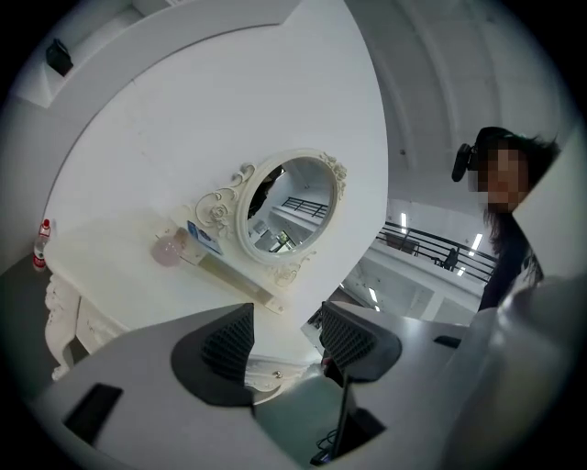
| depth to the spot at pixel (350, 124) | 28.0 inches |
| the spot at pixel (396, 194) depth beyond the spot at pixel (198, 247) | 152.2 inches |
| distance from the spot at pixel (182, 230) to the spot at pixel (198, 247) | 3.0 inches |
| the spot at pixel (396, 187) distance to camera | 162.2 inches |
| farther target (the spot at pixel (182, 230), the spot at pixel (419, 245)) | The spot at pixel (419, 245) |
